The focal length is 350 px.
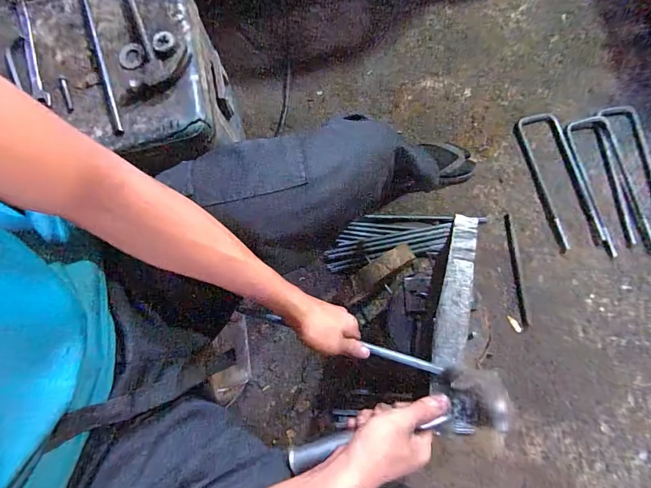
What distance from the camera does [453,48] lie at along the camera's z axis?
987 mm

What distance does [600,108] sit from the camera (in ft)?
3.04

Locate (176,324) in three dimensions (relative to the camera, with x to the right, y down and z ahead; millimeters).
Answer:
(-173, 93, 407)

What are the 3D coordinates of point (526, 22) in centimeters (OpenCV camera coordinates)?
(57.1, -62.9, 99.6)

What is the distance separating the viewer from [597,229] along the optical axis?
88.2 centimetres

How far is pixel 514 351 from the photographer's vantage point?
82.2 cm

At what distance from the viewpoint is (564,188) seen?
2.942 feet

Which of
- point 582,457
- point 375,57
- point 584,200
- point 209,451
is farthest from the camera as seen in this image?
point 375,57

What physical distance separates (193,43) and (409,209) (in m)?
0.59

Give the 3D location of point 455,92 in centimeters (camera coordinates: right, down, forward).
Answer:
(35.6, -41.4, 96.2)

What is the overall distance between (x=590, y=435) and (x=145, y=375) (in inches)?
36.93

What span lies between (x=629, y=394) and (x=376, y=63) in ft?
3.38

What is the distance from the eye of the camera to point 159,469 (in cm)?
35.6

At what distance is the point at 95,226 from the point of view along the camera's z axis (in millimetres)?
308

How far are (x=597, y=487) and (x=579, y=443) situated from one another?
96mm

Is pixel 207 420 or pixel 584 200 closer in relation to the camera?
pixel 207 420

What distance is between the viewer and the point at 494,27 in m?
1.00

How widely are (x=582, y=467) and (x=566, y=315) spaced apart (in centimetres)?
33.4

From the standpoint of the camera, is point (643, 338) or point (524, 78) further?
point (524, 78)

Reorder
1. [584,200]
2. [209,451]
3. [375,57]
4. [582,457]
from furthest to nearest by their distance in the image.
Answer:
[375,57] > [584,200] > [582,457] > [209,451]

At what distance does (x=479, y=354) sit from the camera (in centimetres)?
63.3

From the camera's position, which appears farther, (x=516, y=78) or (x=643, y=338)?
(x=516, y=78)

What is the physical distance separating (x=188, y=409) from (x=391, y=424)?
233mm
